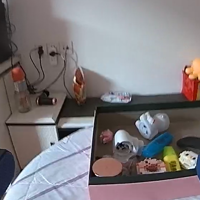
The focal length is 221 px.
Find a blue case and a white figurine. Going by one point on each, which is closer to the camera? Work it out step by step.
Blue case: pixel (157, 144), depth ≈ 38.7 cm
White figurine: pixel (152, 124), depth ≈ 44.0 cm
Comparison: 38.7 < 44.0
Closer: blue case
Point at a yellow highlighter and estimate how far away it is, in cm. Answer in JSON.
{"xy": [170, 158], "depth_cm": 36.3}
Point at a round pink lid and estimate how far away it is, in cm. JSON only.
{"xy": [106, 167], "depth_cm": 30.6}
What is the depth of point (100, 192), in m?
0.29
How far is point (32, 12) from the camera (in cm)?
132.1
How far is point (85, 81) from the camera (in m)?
1.47
